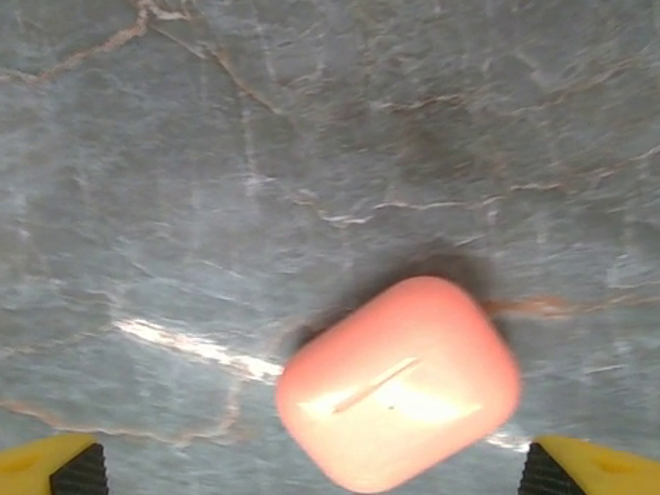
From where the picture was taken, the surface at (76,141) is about 6.4 inches away.
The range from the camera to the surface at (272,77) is 5.9 inches.
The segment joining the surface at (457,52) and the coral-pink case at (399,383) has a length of 3.2 inches.
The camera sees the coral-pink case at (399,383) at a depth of 5.6 inches.
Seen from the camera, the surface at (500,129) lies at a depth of 5.8 inches.
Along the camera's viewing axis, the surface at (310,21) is 5.8 inches out.
